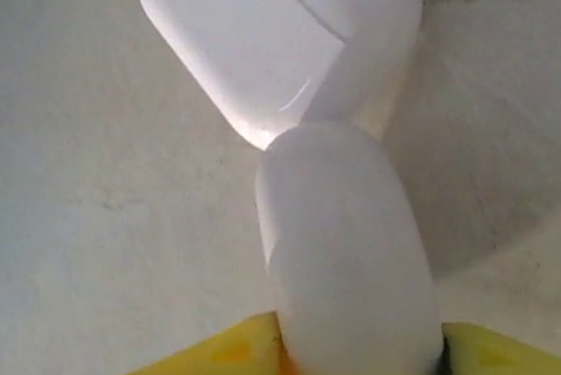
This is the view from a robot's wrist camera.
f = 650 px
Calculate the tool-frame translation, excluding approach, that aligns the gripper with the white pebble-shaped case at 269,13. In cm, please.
1.6cm left, then 4.0cm up
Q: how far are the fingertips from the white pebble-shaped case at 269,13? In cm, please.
5.6cm
